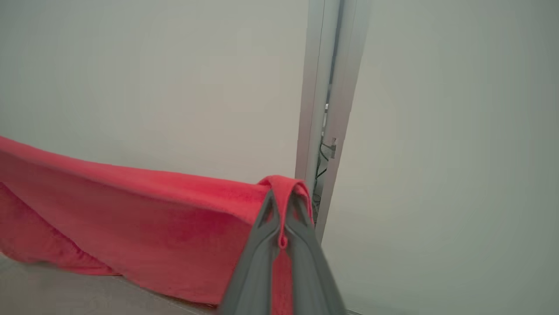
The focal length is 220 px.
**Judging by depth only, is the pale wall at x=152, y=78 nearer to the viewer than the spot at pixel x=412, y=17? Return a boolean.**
False

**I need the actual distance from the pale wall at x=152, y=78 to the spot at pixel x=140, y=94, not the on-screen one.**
0.051 m

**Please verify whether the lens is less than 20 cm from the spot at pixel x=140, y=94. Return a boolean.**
False

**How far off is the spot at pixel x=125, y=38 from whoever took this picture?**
0.377 m

